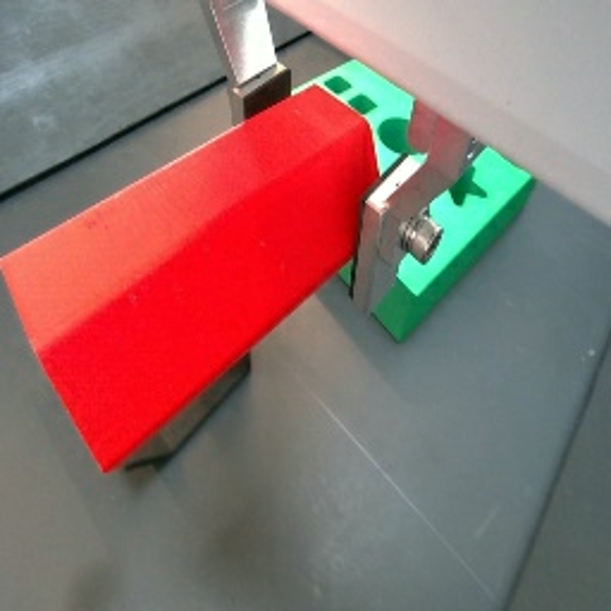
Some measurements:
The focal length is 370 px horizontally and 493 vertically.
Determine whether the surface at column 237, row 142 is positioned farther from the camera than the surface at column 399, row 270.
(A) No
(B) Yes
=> (A) No
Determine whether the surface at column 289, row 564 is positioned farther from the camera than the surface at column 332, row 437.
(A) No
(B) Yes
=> (A) No
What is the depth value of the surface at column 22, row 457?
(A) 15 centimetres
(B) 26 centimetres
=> (B) 26 centimetres
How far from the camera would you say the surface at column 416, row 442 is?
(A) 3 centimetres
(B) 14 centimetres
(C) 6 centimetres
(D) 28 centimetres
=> (D) 28 centimetres
